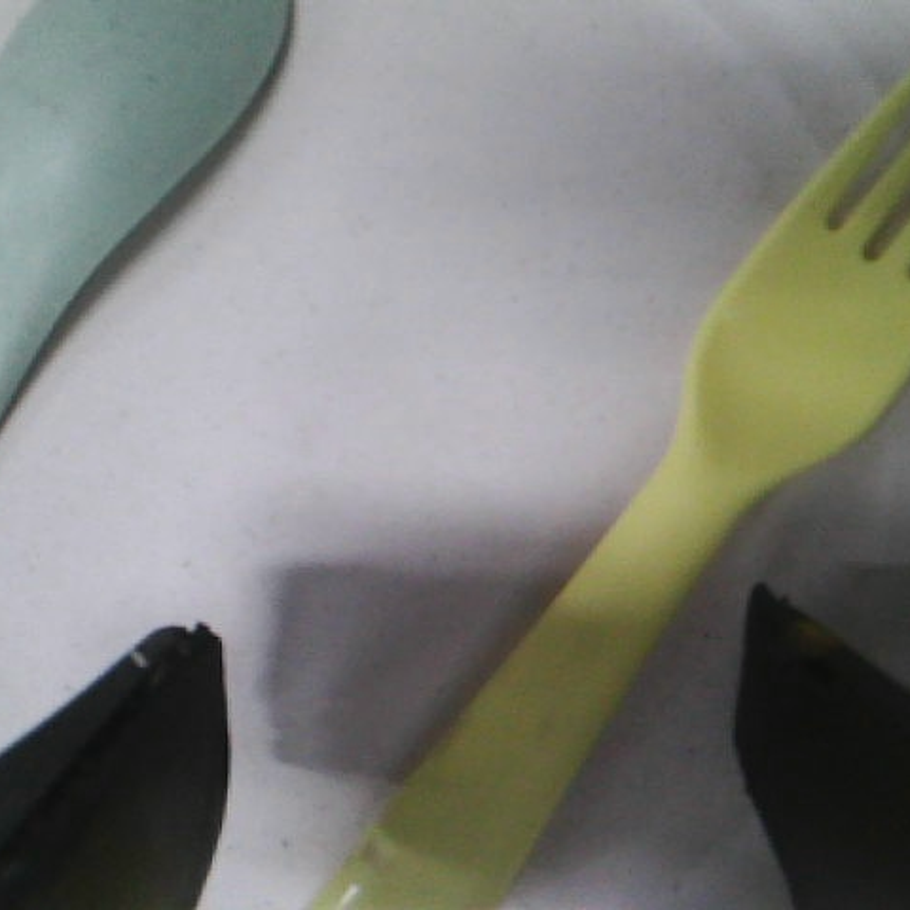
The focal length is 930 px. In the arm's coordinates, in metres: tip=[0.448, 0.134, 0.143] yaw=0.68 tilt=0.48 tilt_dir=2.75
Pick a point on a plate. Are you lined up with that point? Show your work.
Plate: at (347, 416)
Going straight down, the gripper lands at: (500, 672)
Offset right in the image: about -0.022 m
Offset up in the image: about 0.037 m
Image right, in the arm's axes = (cos(yaw), sin(yaw)) = (cos(0.68), sin(0.68)) = (0.778, 0.629)
Image up, in the arm's axes = (-sin(yaw), cos(yaw)) = (-0.629, 0.778)
Move = offset right * image right + offset up * image up = -0.022 * (0.778, 0.629) + 0.037 * (-0.629, 0.778) = (-0.040, 0.015) m
Goal = tip + move = (0.448, 0.134) + (-0.040, 0.015) = (0.408, 0.149) m
Distance to move = sqrt((-0.040)^2 + 0.015^2) = 0.043 m
Lined up (within 0.02 m)? 0.043 >= 0.02, so no
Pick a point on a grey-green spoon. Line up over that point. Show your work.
Grey-green spoon: at (109, 95)
Going straight down, the gripper lands at: (500, 672)
Offset right in the image: about -0.047 m
Offset up in the image: about 0.079 m
Image right, in the arm's axes = (cos(yaw), sin(yaw)) = (cos(0.68), sin(0.68)) = (0.778, 0.629)
Image up, in the arm's axes = (-sin(yaw), cos(yaw)) = (-0.629, 0.778)
Move = offset right * image right + offset up * image up = -0.047 * (0.778, 0.629) + 0.079 * (-0.629, 0.778) = (-0.086, 0.032) m
Goal = tip + move = (0.448, 0.134) + (-0.086, 0.032) = (0.362, 0.166) m
Distance to move = sqrt((-0.086)^2 + 0.032^2) = 0.092 m
Lined up before moving (within 0.02 m)? 0.092 >= 0.02, so no
